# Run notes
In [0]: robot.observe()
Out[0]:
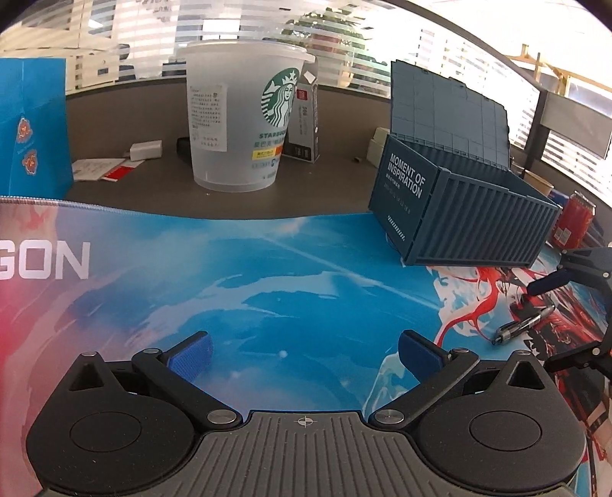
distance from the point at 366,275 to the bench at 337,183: 8.0 inches.
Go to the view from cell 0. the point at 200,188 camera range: 12.7 inches.
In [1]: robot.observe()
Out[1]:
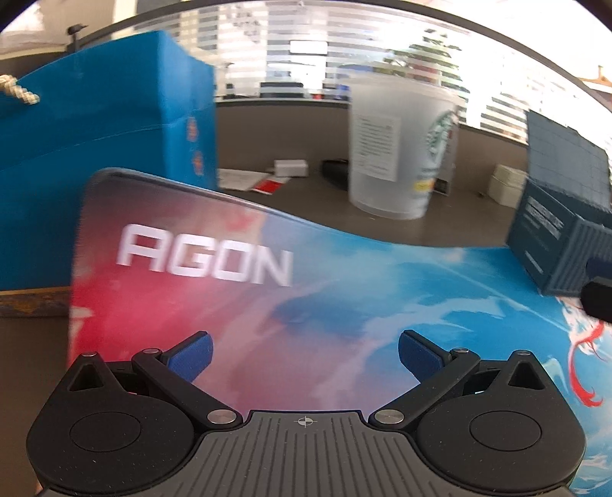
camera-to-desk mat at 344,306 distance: 8.4 inches.
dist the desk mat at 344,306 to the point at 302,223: 3.0 inches.
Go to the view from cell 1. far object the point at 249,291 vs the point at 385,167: The point at 385,167.
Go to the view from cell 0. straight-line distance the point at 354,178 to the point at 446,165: 6.1 inches.
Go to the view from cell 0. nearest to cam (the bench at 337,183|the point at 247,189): The point at 247,189.
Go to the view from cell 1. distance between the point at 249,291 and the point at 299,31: 42.5 inches.
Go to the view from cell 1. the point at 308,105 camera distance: 17.0 inches.
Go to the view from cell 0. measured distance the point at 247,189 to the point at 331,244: 5.4 inches.
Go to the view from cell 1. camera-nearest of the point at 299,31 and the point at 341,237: The point at 341,237.
